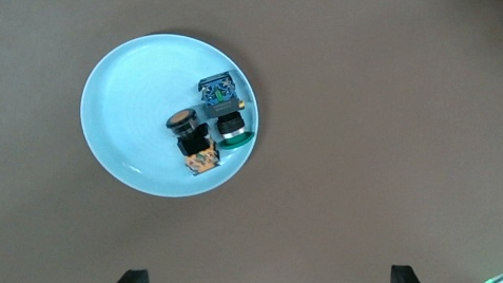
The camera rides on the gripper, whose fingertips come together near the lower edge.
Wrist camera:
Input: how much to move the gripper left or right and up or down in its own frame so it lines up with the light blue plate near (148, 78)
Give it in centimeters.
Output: left by 15.0 cm, up by 8.3 cm
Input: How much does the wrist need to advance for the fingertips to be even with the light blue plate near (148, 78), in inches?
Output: 11.0 in
